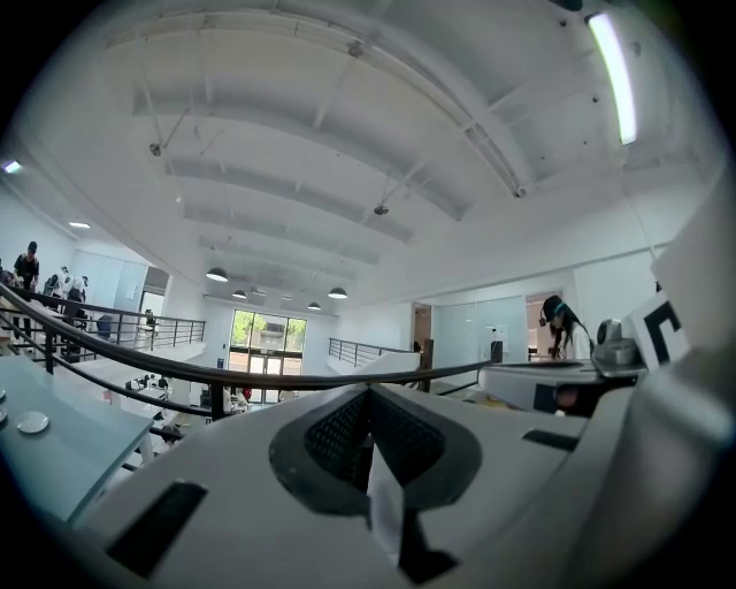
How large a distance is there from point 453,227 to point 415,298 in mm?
1671

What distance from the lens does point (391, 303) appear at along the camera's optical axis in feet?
14.749

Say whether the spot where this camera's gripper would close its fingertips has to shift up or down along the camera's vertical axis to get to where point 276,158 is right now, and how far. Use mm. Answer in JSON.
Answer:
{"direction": "up", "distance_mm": 2211}

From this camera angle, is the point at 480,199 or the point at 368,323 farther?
the point at 368,323

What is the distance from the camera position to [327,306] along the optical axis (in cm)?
715.5

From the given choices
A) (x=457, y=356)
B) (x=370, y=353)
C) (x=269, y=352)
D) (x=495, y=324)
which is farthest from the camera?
(x=269, y=352)

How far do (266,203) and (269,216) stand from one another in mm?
416

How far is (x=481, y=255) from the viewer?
2.515 meters

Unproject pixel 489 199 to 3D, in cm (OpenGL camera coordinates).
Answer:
(199.9, 168.5, -234.2)

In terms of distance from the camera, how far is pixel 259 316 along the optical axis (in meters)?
6.089

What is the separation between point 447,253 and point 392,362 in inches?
90.62

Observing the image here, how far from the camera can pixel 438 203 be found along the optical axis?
8.374 ft

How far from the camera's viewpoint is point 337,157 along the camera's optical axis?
2059 millimetres

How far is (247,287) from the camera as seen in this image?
5605 millimetres

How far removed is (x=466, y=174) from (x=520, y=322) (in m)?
3.229

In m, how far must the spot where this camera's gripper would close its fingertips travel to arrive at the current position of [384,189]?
3.051

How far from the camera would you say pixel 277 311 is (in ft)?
20.046

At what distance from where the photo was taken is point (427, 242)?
3.541 m

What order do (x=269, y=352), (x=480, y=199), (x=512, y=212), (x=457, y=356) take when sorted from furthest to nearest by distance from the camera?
(x=269, y=352) > (x=457, y=356) > (x=480, y=199) > (x=512, y=212)

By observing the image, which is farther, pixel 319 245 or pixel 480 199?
pixel 319 245

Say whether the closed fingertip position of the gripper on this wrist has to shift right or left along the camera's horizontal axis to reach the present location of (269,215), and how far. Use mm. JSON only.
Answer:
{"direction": "left", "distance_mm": 2203}

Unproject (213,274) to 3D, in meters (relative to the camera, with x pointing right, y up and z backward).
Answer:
(-3.344, 0.529, -2.905)

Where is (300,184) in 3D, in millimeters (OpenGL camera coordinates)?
(-1220, 2001, -2567)

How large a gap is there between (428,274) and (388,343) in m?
2.295

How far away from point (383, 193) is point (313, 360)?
6.559 m

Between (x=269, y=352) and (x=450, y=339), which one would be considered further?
(x=269, y=352)

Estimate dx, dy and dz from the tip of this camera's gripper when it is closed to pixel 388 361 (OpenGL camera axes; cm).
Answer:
(30.3, -107.4, -288.2)
